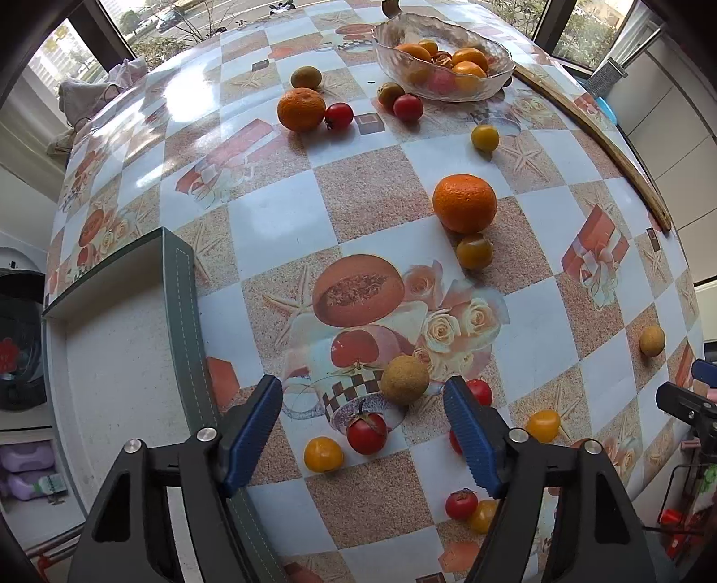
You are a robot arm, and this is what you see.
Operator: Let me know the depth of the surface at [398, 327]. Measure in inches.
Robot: 6 in
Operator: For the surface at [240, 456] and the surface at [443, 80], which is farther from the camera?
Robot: the surface at [443, 80]
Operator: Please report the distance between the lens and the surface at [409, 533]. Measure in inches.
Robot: 5 in
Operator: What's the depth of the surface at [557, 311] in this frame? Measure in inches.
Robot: 6 in
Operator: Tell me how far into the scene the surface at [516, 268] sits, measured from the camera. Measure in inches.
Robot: 6 in
